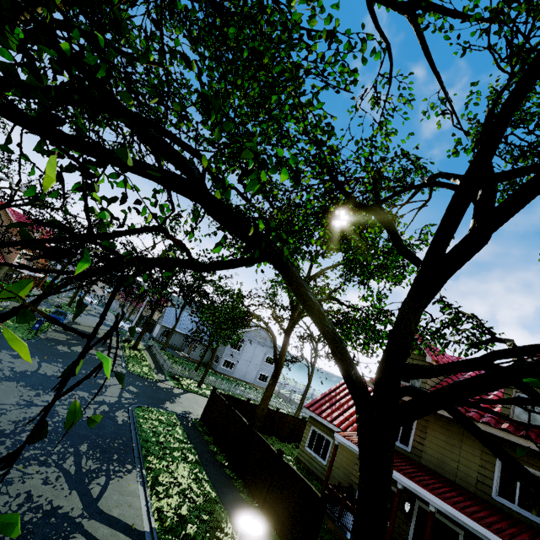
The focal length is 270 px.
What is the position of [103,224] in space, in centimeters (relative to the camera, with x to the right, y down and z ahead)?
(-213, -58, 346)

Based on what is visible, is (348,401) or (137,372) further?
(137,372)

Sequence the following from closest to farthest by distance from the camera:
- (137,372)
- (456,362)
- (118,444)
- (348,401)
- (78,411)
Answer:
(78,411) → (456,362) → (118,444) → (348,401) → (137,372)

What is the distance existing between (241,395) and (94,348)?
16613 mm

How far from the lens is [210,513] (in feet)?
31.0

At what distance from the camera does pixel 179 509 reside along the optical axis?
897 centimetres

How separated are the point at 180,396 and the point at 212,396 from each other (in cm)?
530

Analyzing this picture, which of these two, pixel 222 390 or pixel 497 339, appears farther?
pixel 222 390

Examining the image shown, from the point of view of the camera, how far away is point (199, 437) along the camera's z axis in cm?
1559

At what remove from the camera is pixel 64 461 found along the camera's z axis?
9070mm

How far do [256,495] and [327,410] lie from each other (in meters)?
7.45

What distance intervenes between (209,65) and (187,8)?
6.19 m

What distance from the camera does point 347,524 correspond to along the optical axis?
11.0 meters

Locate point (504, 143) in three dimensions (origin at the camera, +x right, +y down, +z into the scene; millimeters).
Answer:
(6517, -3522, 7488)

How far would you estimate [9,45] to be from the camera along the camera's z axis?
1.25 metres

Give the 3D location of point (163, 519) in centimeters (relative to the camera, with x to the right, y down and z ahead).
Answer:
(-332, 775, 839)

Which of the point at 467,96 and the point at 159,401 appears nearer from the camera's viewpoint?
the point at 467,96

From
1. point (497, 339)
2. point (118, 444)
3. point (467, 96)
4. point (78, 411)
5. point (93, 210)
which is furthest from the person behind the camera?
point (118, 444)

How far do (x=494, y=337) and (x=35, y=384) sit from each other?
19.0 m

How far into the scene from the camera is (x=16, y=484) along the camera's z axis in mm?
7371

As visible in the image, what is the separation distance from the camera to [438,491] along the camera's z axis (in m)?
9.40

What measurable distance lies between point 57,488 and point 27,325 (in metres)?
21.5

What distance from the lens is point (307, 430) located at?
18047 millimetres
